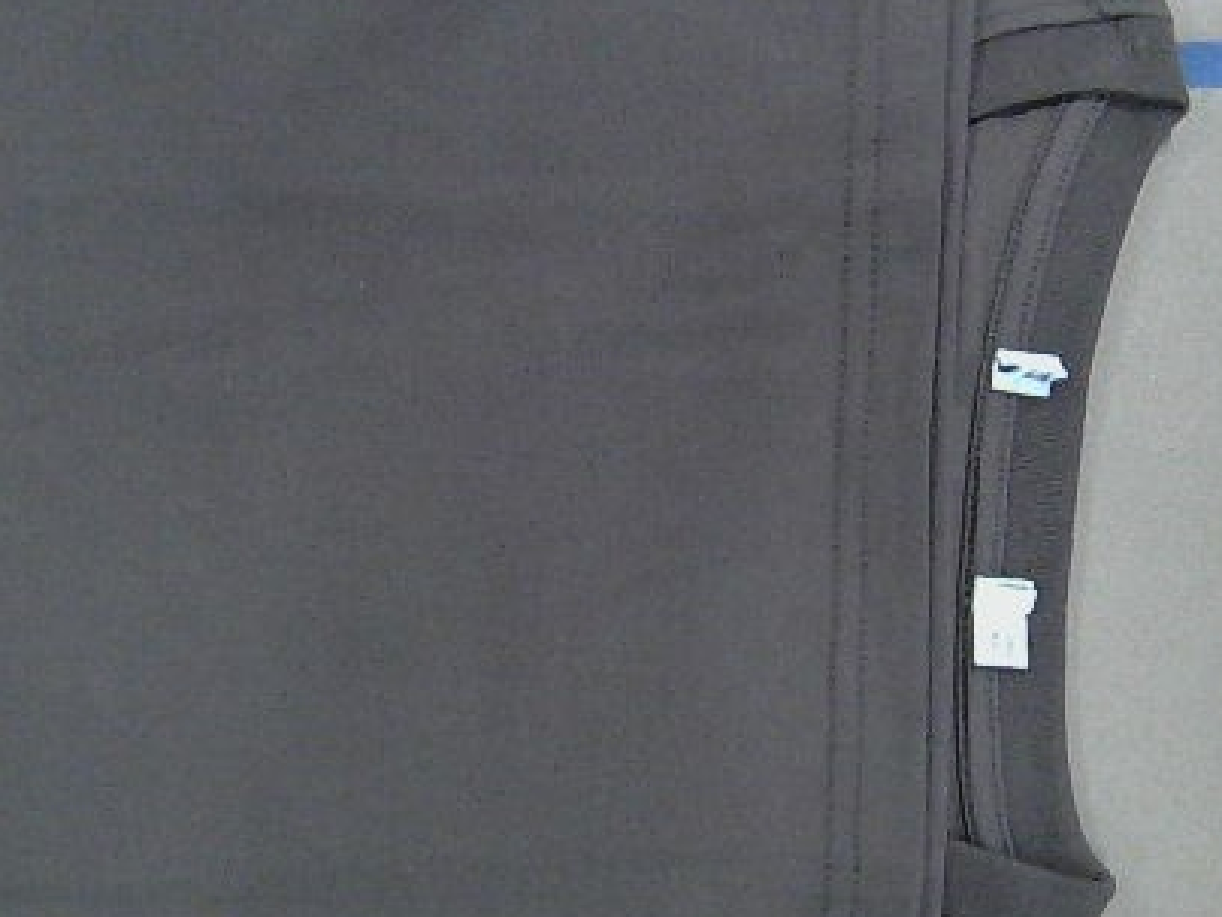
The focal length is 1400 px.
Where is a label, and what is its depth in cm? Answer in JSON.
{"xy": [1005, 600], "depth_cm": 30.1}
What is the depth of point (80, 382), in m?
0.328
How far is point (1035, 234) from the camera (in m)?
0.300
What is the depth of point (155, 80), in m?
0.327
